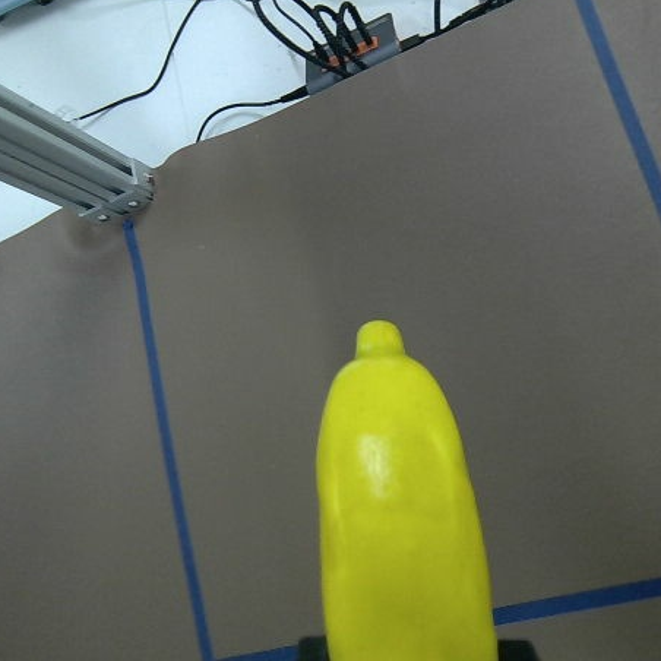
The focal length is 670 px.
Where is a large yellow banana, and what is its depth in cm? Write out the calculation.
Pixel: (404, 559)
Opposite edges: (321, 501), (471, 487)
Size in the image = √((471 - 321)² + (501 - 487)²) = 151 px
Physical size ≈ 3.2 cm
Distance = focal length · physical size / size in the image = 670 · 3.2 / 151 = 14.2 cm
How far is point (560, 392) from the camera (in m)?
0.426
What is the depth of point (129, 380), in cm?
55.6
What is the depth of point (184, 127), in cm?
72.1
